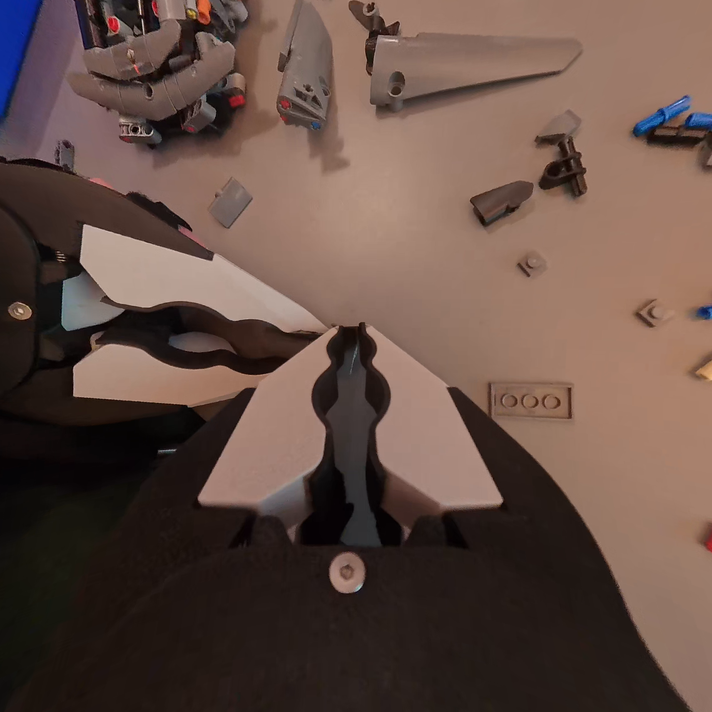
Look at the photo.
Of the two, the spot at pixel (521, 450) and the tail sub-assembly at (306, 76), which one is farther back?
the tail sub-assembly at (306, 76)

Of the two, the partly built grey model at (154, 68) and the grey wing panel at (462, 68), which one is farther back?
the partly built grey model

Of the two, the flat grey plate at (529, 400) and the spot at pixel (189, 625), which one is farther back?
the flat grey plate at (529, 400)

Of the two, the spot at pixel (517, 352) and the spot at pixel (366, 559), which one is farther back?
the spot at pixel (517, 352)

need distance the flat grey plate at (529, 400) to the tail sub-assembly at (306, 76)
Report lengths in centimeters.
about 18.1 centimetres

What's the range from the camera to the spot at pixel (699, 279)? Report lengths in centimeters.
about 11.9 centimetres

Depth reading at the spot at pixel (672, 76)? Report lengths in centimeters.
about 12.2 centimetres

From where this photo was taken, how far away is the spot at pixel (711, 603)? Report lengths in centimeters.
about 11.7 centimetres

